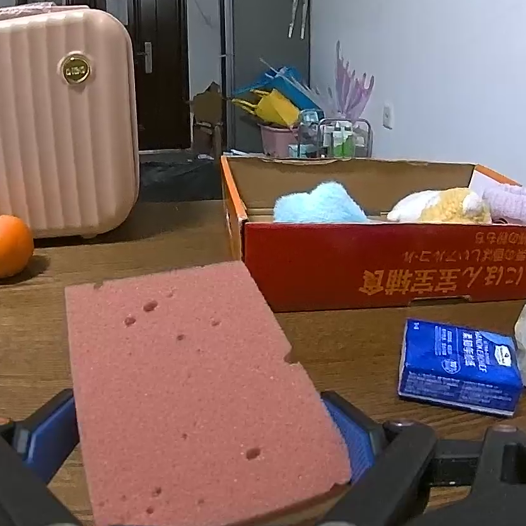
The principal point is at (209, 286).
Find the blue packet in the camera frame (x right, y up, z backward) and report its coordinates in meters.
(0.144, -0.047, -0.233)
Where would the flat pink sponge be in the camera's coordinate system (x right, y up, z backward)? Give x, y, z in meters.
(-0.005, -0.023, -0.137)
